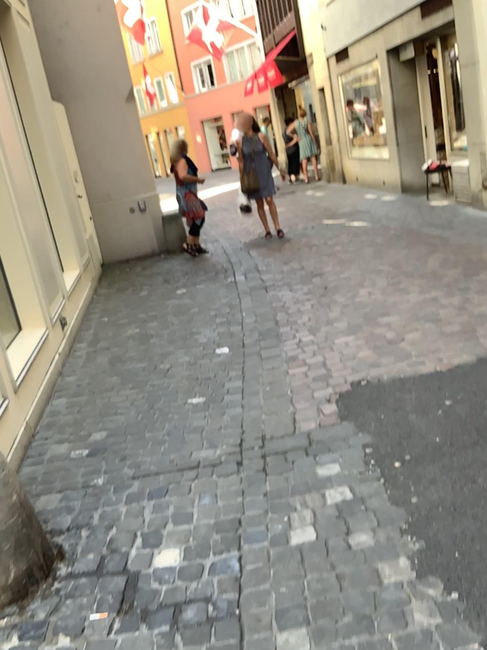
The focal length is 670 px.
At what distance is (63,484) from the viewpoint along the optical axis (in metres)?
3.00

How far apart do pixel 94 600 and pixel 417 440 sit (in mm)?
1420

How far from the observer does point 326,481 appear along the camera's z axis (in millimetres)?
2640

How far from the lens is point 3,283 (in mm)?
4089

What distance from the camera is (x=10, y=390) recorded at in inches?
128

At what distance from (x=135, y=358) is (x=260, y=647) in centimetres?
301

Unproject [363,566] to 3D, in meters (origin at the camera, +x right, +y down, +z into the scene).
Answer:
(0.38, 0.76, 2.09)

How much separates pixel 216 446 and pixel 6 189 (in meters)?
2.44

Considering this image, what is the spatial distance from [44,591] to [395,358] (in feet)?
7.38

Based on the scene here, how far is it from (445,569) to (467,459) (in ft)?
2.15

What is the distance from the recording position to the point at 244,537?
237cm

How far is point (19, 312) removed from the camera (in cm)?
424

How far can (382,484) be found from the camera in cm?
252

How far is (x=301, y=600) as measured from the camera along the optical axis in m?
2.01

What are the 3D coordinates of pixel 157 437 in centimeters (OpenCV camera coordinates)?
(-43, 56, 333)

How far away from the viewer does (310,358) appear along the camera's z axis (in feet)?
13.3

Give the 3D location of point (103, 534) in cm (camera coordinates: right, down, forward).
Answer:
(-53, 79, 254)

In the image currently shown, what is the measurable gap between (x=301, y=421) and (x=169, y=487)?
76 centimetres
